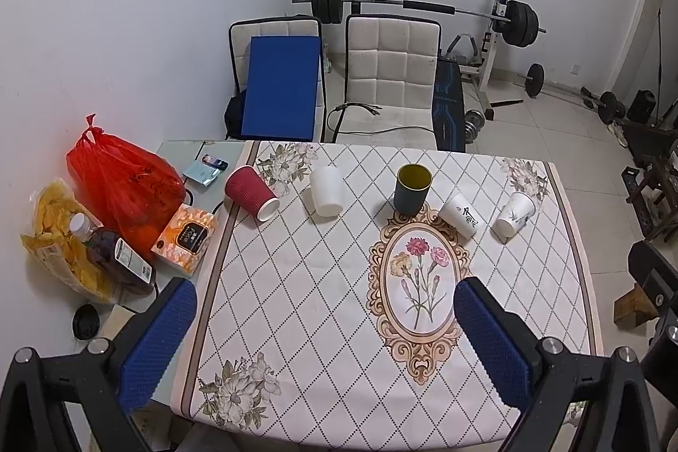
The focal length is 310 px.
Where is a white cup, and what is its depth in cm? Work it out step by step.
Pixel: (326, 179)
Edges: (327, 166), (327, 216)
Span in the image = 216 − 166 = 50 px
True span ≈ 11.3 cm
Distance from the camera = focal length × true span ÷ span in the image = 310 × 11.3 ÷ 50 = 70.1 cm
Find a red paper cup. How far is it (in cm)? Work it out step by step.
Pixel: (246, 188)
Edges: (233, 172), (269, 219)
Span in the image = √((269 − 233)² + (219 − 172)²) = 59 px
True span ≈ 13.4 cm
Distance from the camera = focal length × true span ÷ span in the image = 310 × 13.4 ÷ 59 = 70.4 cm
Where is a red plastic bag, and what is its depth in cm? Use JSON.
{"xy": [131, 188], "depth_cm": 59.1}
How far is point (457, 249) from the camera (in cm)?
62.1
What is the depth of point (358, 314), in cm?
55.3
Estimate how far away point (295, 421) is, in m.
0.426
